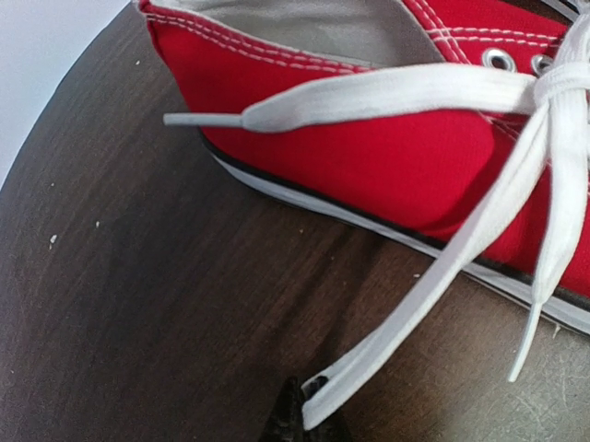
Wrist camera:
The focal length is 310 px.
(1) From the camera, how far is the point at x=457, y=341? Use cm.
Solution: about 8.8 centimetres
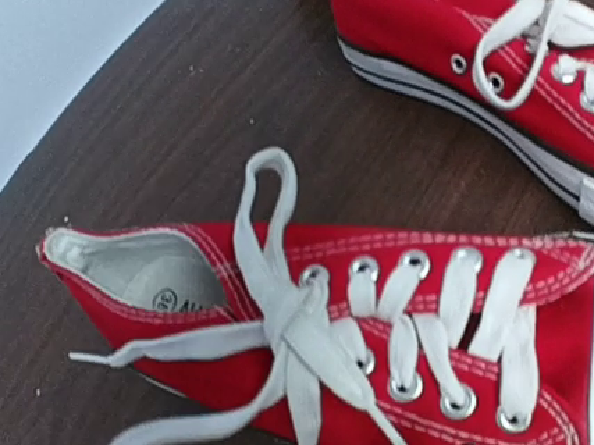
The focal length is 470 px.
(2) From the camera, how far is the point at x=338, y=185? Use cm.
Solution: about 22.4 centimetres
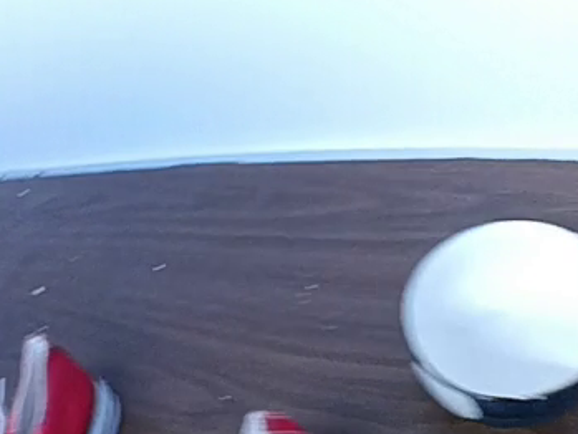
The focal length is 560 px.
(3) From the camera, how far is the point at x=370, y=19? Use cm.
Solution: about 42.5 centimetres
